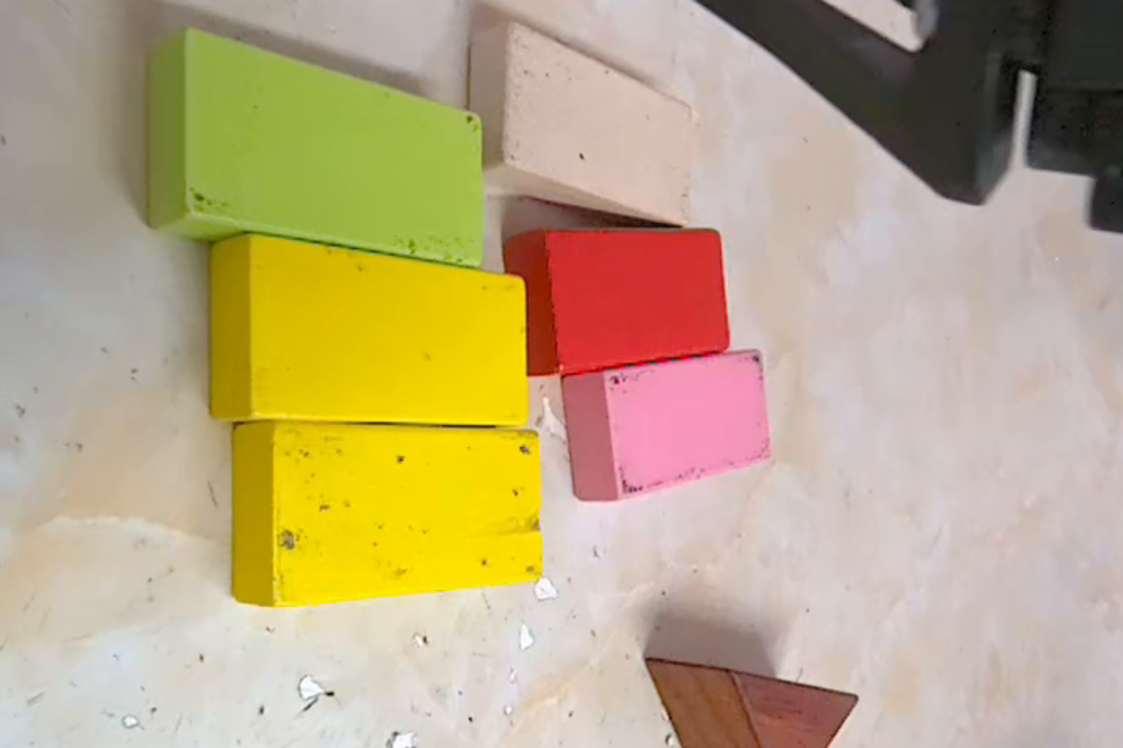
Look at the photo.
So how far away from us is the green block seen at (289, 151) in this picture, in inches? 7.2
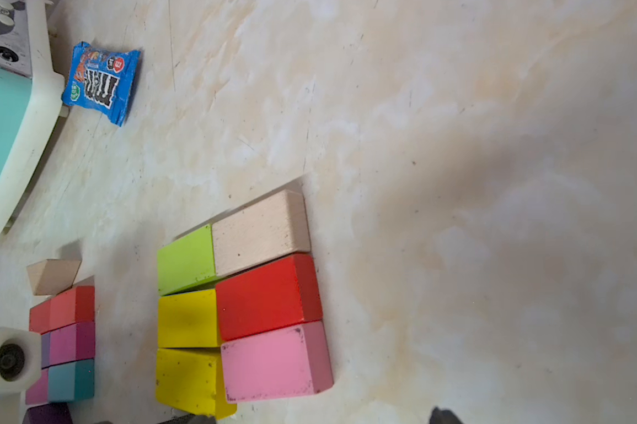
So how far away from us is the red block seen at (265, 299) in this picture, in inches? 7.4
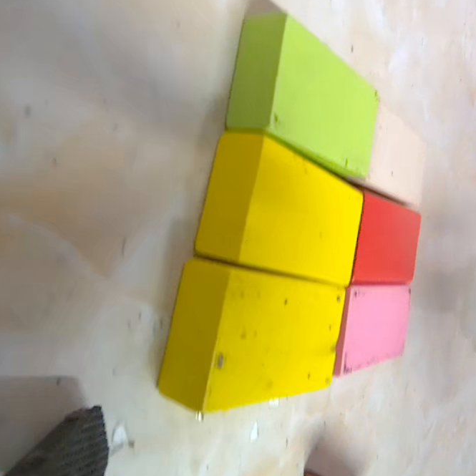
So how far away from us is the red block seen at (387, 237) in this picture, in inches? 7.1
